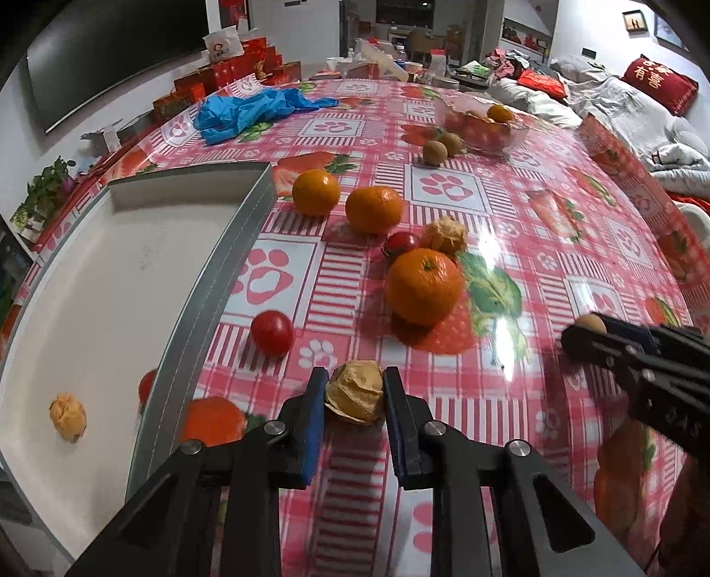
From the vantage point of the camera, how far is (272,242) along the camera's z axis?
0.600ft

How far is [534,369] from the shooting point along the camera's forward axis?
0.13 m

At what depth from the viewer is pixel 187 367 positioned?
0.11 meters

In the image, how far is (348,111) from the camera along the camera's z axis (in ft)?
1.16

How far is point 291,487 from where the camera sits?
0.200 ft

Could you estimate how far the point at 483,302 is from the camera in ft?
0.51

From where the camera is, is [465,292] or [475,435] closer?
[475,435]

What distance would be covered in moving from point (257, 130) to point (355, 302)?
0.990ft

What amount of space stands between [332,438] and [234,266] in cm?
11.0

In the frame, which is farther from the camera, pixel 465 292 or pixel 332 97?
pixel 332 97

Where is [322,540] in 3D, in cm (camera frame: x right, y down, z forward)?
(-1.4, 10.7, 8.2)

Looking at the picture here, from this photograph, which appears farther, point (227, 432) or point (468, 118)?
point (468, 118)

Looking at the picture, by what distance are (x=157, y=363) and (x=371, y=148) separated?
271mm

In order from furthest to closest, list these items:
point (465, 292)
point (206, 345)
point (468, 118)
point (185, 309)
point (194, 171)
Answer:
point (468, 118)
point (194, 171)
point (465, 292)
point (206, 345)
point (185, 309)

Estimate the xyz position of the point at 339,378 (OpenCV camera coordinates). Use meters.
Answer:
(-0.006, 0.035, 0.105)

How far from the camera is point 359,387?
9.9 cm

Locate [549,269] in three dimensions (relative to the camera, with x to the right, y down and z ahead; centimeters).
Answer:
(14.8, -1.6, 17.4)

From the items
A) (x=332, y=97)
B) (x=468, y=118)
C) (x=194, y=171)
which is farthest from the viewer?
(x=332, y=97)

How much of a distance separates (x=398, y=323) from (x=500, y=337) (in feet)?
0.20

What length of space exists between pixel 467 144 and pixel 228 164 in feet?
0.84

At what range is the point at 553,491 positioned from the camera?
0.141 feet

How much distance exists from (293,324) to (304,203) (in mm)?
86

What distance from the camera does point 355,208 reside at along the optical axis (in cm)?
17.0
